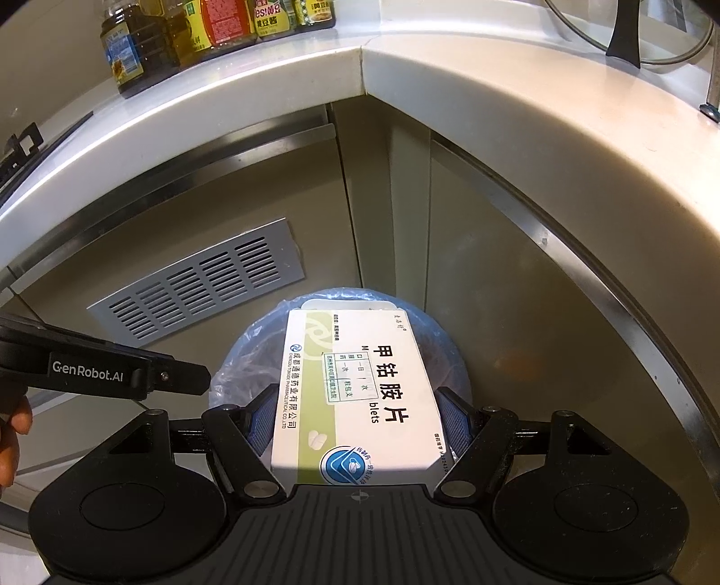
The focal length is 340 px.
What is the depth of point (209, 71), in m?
0.243
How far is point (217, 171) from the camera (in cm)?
23.2
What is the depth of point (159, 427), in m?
0.073
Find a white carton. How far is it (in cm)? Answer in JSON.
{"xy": [358, 417], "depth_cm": 12.2}
